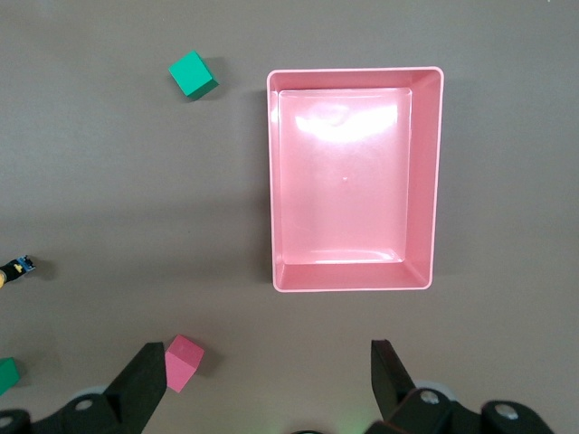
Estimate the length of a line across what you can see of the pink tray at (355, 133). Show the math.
True span ~ 32.4 cm
Edge pixels: (354, 69), (359, 289)
Span in pixels = sqrt((359 - 354)**2 + (289 - 69)**2) = 220 px
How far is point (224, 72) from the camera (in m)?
0.563
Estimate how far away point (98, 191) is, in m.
0.605
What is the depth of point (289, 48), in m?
0.554
